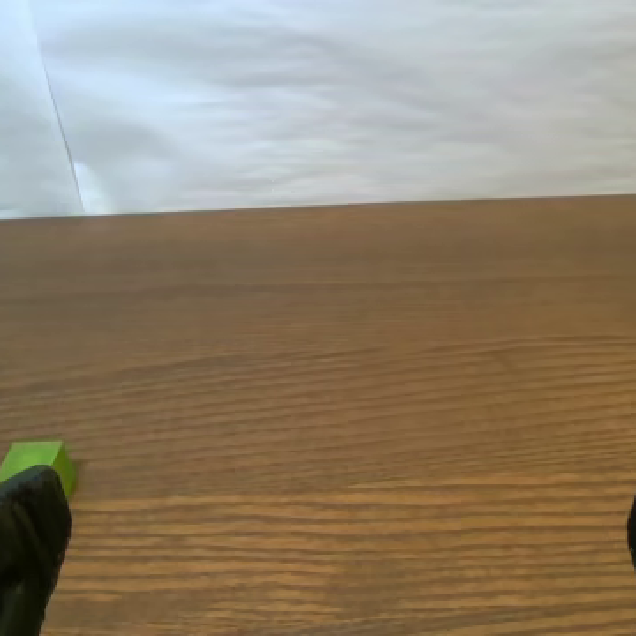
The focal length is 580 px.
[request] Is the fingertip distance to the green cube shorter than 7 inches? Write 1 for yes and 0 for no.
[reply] 0
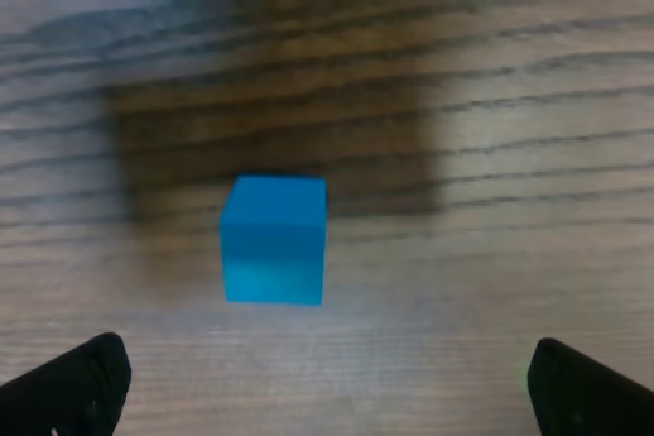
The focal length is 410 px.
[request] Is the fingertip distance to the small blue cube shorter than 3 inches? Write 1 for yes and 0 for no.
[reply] 1
